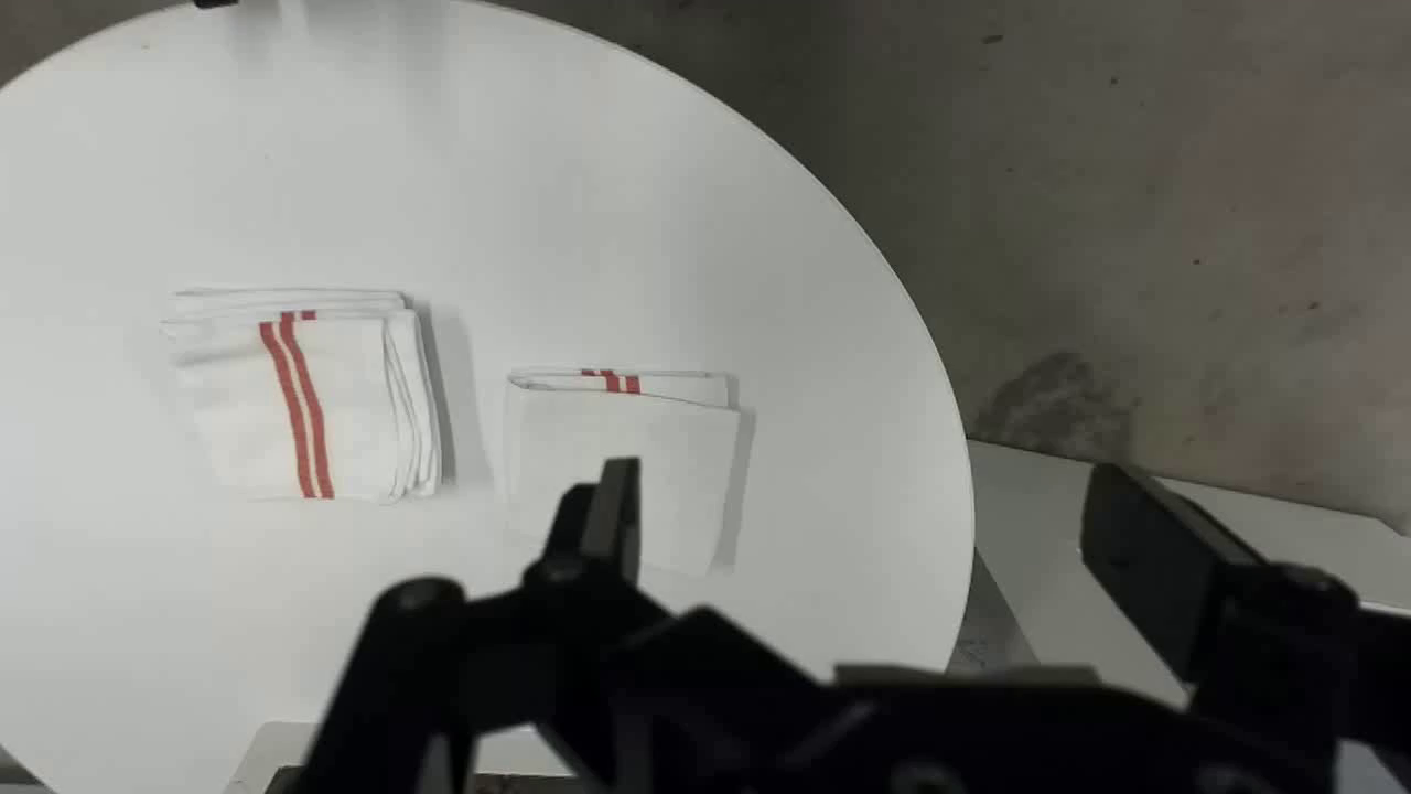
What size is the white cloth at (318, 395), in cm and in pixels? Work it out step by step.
Real size: about 17.6 cm
Edges: (190, 395), (431, 395)
Size in the image = 431 - 190 = 241 px
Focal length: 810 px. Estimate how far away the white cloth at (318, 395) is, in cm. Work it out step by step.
Depth = focal length * real size / size in the image = 810 * 17.6 / 241 = 59.2 cm
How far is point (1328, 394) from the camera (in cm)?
144.1
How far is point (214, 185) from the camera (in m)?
0.543
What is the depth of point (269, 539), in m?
0.663
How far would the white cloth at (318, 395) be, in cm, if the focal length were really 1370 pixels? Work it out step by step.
Depth = focal length * real size / size in the image = 1370 * 17.6 / 241 = 100.0 cm
